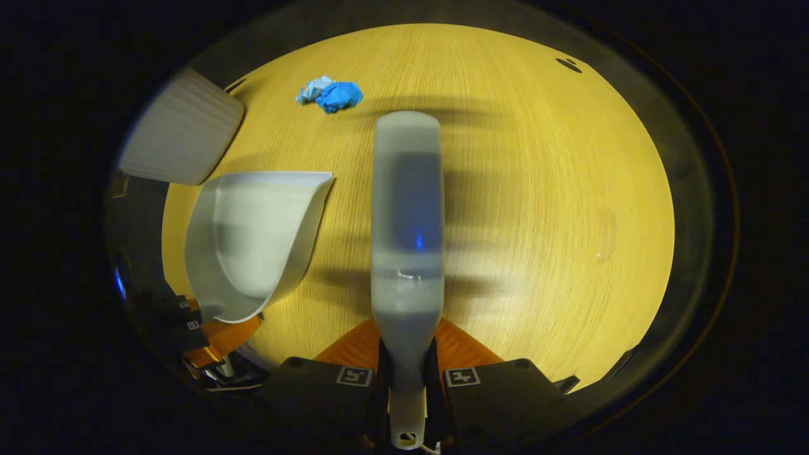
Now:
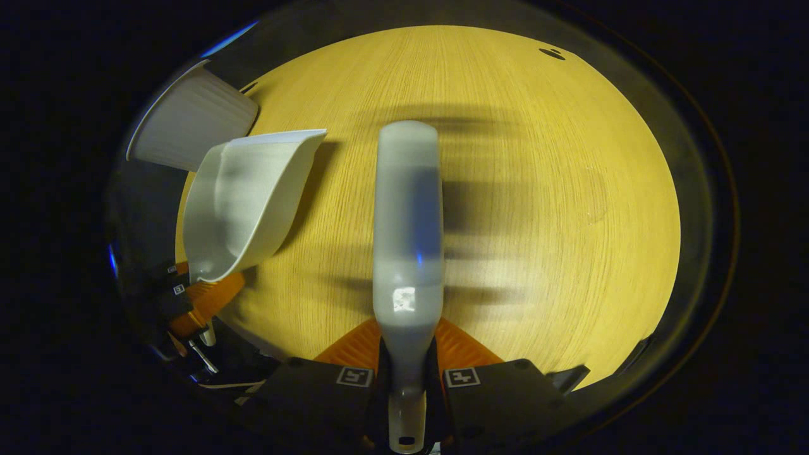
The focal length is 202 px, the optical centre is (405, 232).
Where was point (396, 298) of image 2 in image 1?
moved
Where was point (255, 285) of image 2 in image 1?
hidden
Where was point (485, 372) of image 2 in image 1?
on the gripper
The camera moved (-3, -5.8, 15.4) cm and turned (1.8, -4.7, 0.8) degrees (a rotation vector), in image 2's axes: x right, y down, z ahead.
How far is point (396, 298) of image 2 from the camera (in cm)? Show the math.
Same point in image 1: it moved, so can't triangulate
Depth ≈ 8.8 cm
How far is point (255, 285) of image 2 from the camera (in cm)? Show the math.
Same point in image 1: hidden, so can't triangulate
Depth ≈ 18.6 cm
